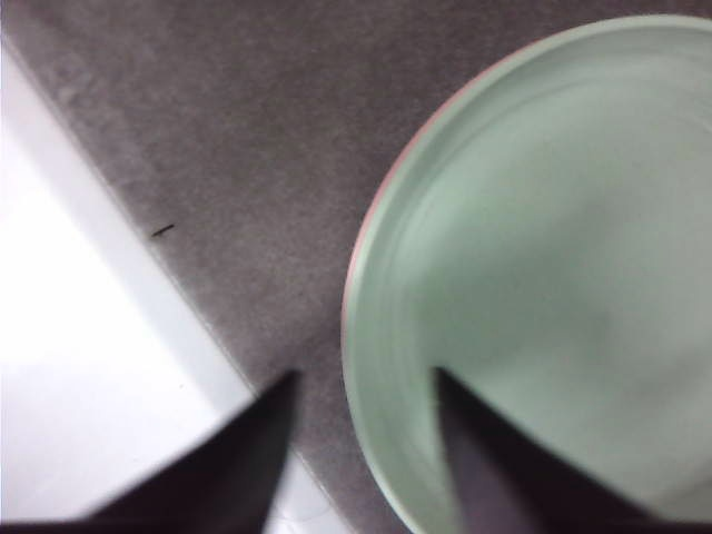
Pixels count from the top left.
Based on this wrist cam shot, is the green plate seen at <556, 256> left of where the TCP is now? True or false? false
